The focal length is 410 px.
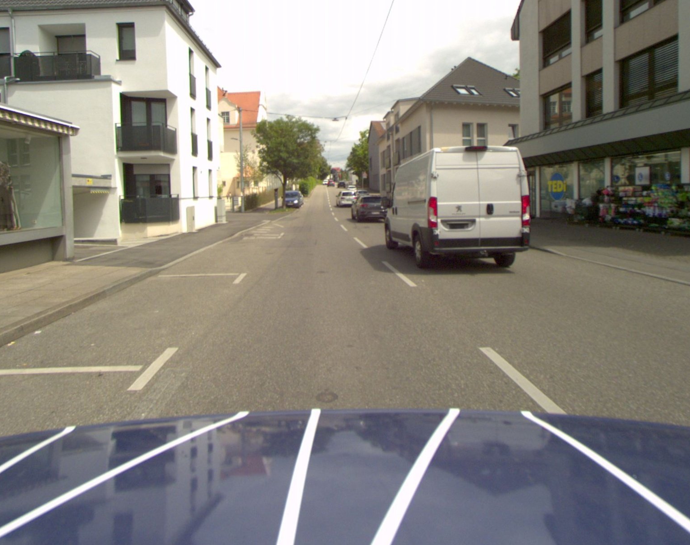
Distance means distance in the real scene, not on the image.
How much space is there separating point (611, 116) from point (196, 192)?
58.7 ft

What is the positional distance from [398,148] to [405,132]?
18.3 feet

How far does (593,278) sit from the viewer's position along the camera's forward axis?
28.4 feet

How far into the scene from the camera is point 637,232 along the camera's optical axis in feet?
46.8

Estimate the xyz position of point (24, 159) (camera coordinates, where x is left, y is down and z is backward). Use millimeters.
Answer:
(7543, -2605, -8815)

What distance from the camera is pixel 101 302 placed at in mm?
6752

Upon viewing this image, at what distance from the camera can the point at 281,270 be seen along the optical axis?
9.97m

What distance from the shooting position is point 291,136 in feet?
106

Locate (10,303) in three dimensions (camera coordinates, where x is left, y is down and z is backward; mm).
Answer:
(5357, 491, -6330)

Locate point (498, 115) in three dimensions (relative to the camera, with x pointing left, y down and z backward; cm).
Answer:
(-1188, -1227, -3123)

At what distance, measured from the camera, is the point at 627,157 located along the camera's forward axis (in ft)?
46.7

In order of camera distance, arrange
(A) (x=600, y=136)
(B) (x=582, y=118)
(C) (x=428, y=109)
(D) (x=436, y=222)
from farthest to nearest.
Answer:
1. (C) (x=428, y=109)
2. (B) (x=582, y=118)
3. (A) (x=600, y=136)
4. (D) (x=436, y=222)

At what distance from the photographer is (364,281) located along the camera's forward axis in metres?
8.54

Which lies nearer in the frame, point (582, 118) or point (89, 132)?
point (89, 132)

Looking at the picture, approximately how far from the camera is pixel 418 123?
104 feet

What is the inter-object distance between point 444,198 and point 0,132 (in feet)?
28.2

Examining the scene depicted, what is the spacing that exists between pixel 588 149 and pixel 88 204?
19.3 meters

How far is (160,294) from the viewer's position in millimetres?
7652

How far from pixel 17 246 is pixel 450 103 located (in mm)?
28715

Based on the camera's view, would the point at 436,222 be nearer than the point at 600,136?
Yes

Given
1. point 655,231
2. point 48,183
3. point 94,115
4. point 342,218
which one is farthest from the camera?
point 342,218

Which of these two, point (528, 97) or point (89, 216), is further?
point (528, 97)

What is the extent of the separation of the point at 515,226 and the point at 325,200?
152ft
